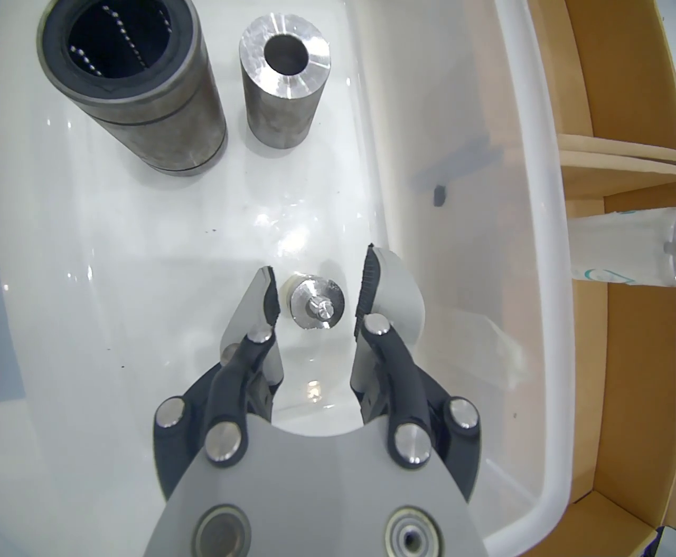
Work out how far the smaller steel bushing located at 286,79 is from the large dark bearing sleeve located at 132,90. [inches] 2.2 in
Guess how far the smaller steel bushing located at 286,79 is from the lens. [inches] 4.0 in
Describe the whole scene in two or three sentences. A gray two-fingered gripper reaches down into a white plastic bin, with its fingers on either side of a small round metal part. Two hollow metal cylinders, one wide with a dark interior and one narrower, stand farther up in the bin. To the right, outside the bin, are brown cardboard compartments with a white cylindrical object in them.
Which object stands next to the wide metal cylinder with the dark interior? A narrower, shiny hollow metal cylinder
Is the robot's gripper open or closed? It is open.
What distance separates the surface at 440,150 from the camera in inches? 4.3 in
